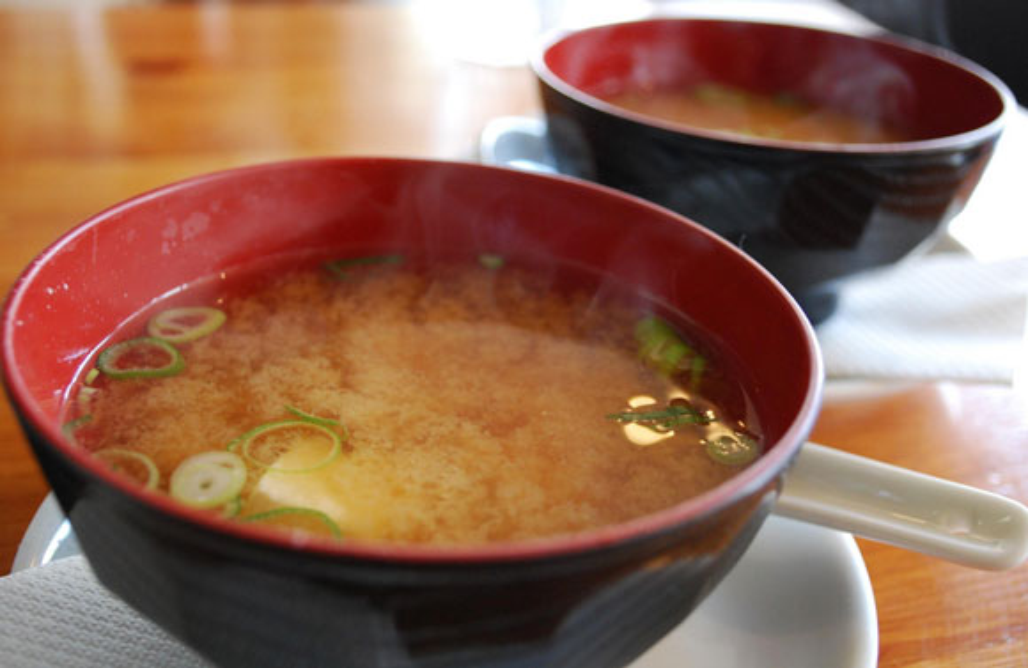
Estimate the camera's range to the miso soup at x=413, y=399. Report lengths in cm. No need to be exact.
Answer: I'd estimate 24cm.
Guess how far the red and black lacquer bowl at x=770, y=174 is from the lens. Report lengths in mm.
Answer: Somewhere near 284mm.
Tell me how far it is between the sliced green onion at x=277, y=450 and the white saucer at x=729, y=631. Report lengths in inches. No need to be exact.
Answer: 3in or so.
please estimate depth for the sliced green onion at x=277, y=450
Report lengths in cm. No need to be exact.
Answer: Somewhere near 22cm.
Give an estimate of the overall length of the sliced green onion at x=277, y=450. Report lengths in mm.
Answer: Best guess, 17mm.
